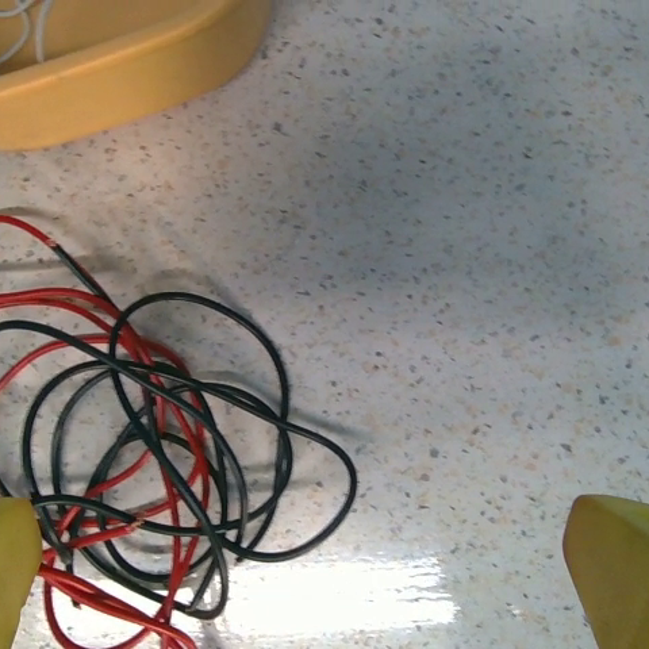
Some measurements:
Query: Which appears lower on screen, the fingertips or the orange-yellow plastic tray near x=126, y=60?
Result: The fingertips
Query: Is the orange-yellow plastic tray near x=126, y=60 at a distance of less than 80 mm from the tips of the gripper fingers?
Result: No
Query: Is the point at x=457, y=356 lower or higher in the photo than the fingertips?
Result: Higher
